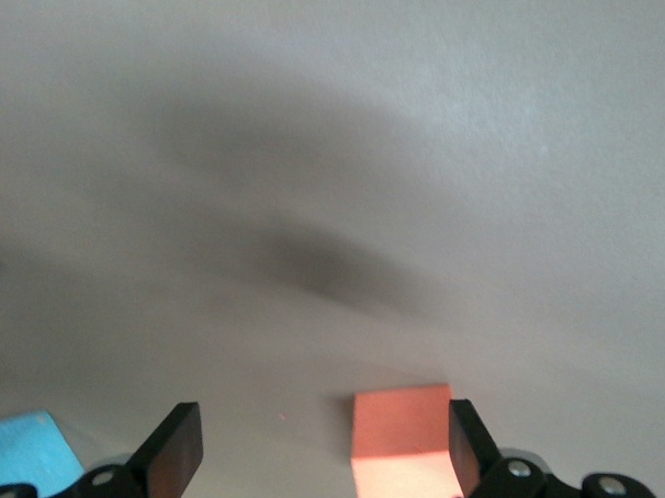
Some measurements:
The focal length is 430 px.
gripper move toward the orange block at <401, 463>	4 cm to the right; 7 cm down; 6 cm forward
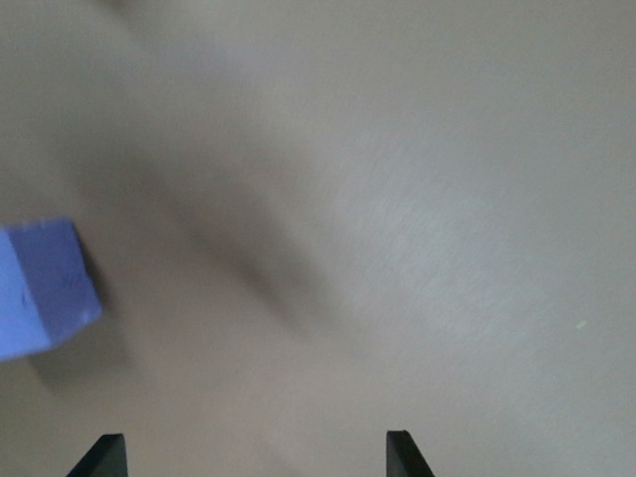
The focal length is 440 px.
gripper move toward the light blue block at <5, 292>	12 cm to the left; 5 cm up; 4 cm forward
